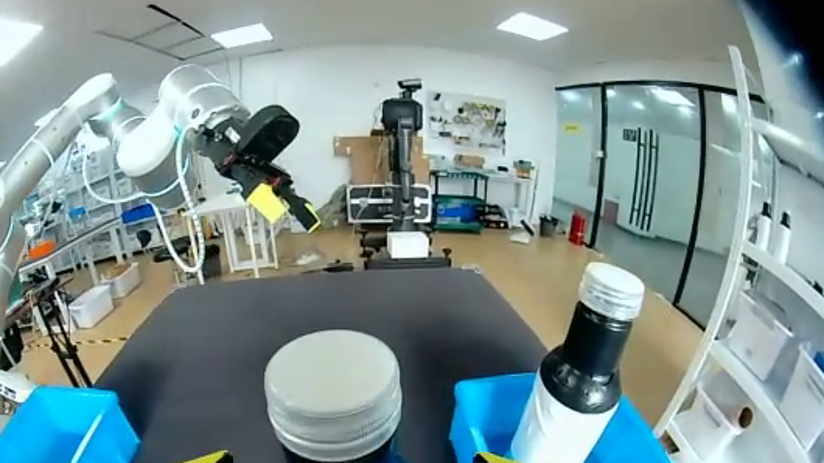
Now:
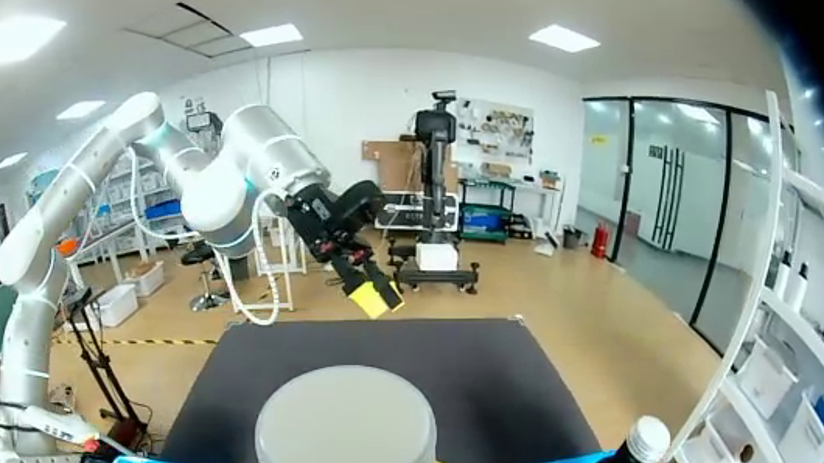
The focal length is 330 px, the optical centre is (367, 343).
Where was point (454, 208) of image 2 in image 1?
[427, 200]
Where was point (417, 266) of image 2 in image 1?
[388, 254]
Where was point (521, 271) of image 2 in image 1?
[497, 258]
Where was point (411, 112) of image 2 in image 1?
[378, 104]
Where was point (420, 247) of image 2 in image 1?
[391, 236]
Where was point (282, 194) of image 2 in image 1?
[197, 126]
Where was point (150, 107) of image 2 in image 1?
[105, 86]
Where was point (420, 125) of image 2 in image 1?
[386, 113]
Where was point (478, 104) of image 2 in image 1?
[448, 97]
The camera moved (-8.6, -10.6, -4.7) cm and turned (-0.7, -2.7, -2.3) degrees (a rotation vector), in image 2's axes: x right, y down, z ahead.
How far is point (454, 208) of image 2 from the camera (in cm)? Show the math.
Match in image 1: (427, 200)
Lens distortion: too large to triangulate
Depth ~ 341.5 cm
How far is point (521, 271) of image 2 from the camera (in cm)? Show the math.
Match in image 1: (497, 258)
Lens distortion: too large to triangulate
Depth ~ 299.5 cm
